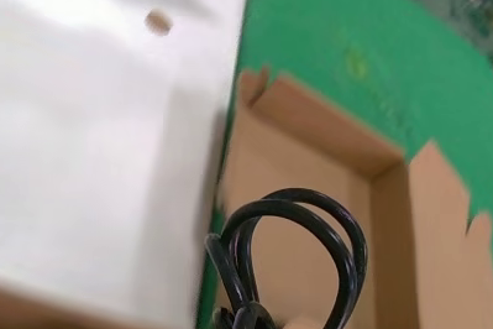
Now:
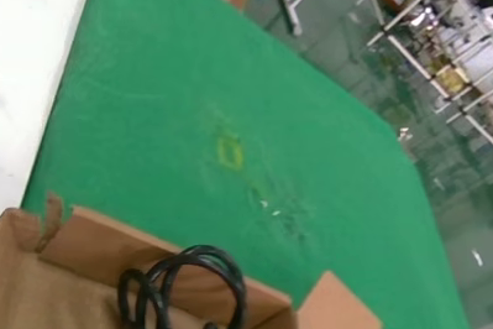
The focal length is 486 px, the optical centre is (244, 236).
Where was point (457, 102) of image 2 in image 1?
out of view
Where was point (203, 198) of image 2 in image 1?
[339, 94]
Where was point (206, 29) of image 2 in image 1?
out of view
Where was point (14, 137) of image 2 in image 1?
[225, 42]
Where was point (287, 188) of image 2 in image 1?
[398, 97]
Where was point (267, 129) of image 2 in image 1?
[383, 52]
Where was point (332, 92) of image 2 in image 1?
[437, 28]
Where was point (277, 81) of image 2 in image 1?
[390, 16]
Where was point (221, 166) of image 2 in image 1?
[351, 74]
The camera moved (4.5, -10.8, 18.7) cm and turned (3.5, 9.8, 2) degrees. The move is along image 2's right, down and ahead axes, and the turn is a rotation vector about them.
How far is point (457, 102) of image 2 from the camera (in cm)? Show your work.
Same point in image 1: out of view, so can't triangulate
Estimated depth ~ 462.9 cm
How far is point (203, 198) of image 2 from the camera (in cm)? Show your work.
Same point in image 1: (339, 94)
Lens distortion: small
With the camera's turn undone = (339, 94) rotated by (-3.5, -9.8, -2) degrees = (250, 126)
Shift in y = 126 - 198 = -72 px
Pixels from centre = 126 - 236 = -110 px
Depth = (focal length * move down - pixels from centre * move ahead) / shift = (486 * (-10.8) - (-110) * 18.7) / (-72) = (-5248.8 - (-2057)) / (-72) = -3191.8 / (-72) = 44.3 cm
